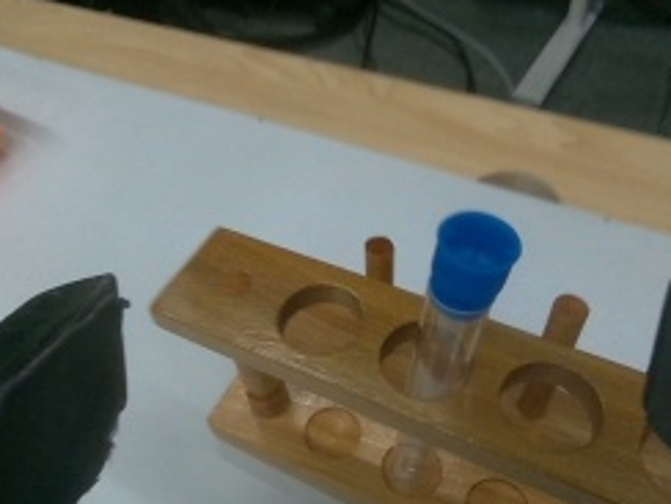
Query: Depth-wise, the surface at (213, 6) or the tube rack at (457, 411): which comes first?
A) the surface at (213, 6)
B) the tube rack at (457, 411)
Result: B
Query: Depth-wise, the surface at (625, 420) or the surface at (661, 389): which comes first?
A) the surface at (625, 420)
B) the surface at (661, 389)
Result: B
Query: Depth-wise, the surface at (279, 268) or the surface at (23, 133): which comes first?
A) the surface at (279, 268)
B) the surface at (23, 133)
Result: A
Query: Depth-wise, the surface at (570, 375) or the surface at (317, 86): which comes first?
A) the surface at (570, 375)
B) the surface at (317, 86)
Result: A
